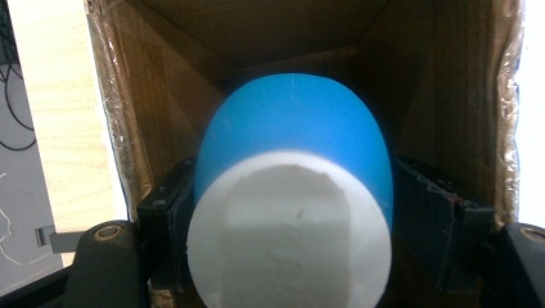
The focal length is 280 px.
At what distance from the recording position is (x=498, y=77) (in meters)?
0.065

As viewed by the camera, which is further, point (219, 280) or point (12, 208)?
point (12, 208)

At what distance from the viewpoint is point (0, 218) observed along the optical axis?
41.05 inches

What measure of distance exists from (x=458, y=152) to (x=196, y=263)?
2.78 inches

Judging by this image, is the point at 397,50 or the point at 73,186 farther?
the point at 73,186

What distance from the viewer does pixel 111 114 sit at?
7.1 cm

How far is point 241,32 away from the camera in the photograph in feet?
0.433

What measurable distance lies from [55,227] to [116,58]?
0.311 meters

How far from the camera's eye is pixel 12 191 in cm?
102.9

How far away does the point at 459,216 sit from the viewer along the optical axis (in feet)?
0.205

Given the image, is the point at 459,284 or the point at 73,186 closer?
the point at 459,284

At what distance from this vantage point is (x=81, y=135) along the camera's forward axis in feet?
0.892

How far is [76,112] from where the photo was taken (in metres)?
0.269

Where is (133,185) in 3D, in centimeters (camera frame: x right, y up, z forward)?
(-3.3, -0.7, 6.6)

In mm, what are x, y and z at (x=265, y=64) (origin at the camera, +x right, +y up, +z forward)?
(-6, 70, 218)

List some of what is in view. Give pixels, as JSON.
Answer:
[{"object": "blue cup", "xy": [292, 135]}]

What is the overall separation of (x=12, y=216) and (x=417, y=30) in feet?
4.657

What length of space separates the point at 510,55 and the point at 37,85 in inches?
13.95
